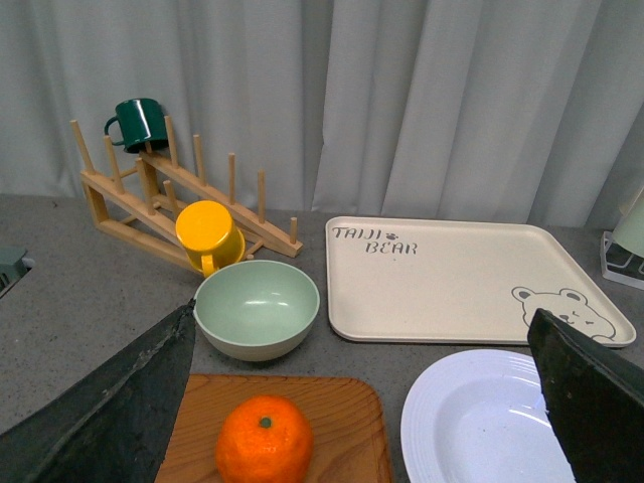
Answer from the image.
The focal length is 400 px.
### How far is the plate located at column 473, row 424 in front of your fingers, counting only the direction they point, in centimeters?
17.0 cm

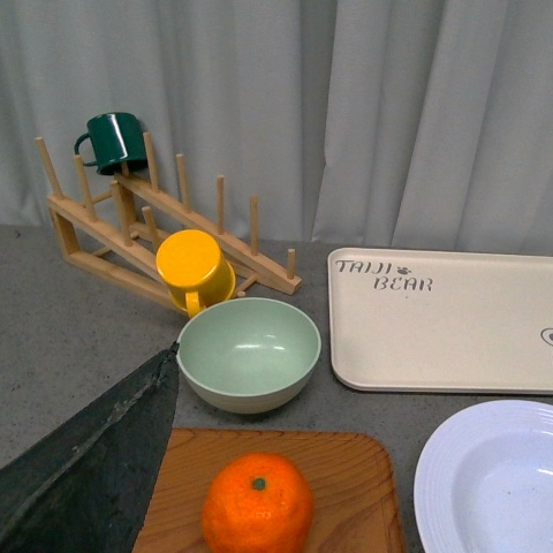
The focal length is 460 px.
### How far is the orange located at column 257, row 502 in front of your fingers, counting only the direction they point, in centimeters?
10.0 cm

